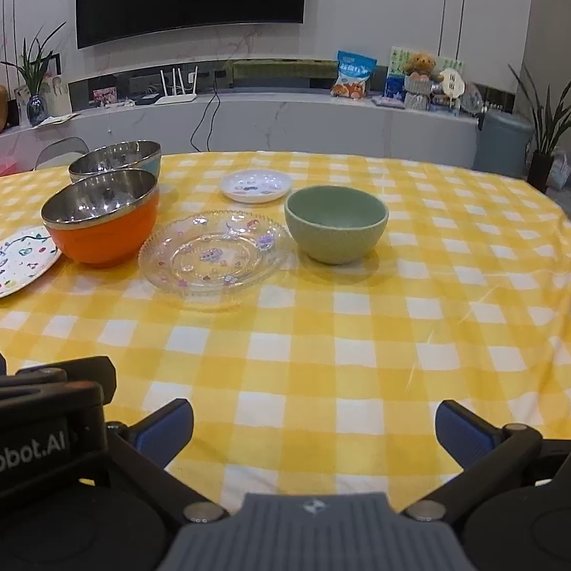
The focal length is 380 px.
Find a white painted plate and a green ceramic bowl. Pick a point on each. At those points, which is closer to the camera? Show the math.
White painted plate: pixel (250, 187), depth ≈ 45.2 cm
Green ceramic bowl: pixel (342, 218), depth ≈ 36.1 cm
Depths: 36.1 < 45.2
Answer: green ceramic bowl
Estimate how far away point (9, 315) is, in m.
0.258
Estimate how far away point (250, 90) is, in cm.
156.9
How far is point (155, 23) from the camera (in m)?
1.244
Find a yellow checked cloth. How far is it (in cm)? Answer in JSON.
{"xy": [315, 385], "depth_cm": 23.6}
